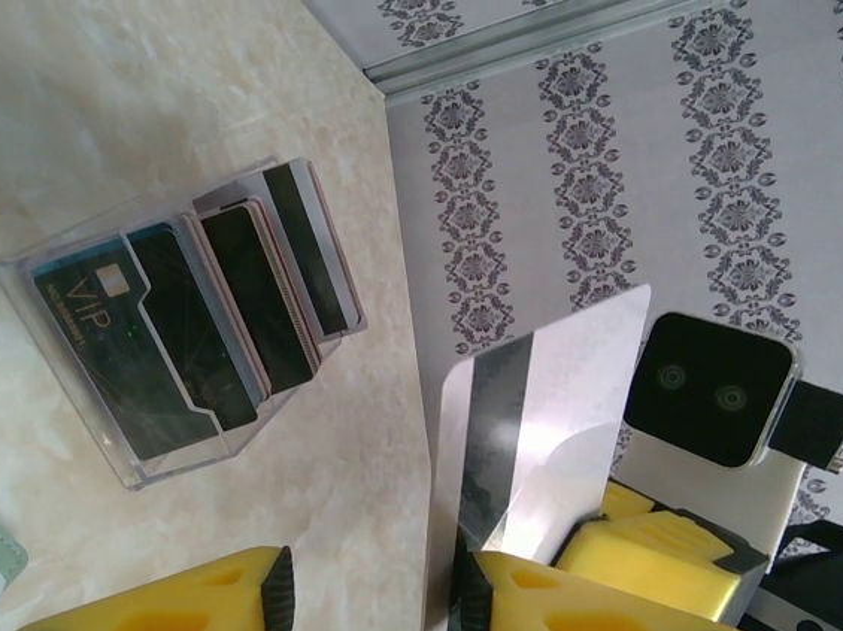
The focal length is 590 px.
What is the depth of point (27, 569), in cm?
20.5
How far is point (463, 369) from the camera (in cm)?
7.4
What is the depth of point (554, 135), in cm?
64.2
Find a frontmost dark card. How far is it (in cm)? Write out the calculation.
Location: (93, 290)
Endpoints: (98, 244), (190, 443)
Apparent size = √((190 - 98)² + (443 - 244)²) = 219 px
True size ≈ 8.6 cm
Depth = focal length × true size / apparent size = 590 × 8.6 / 219 = 23.2 cm
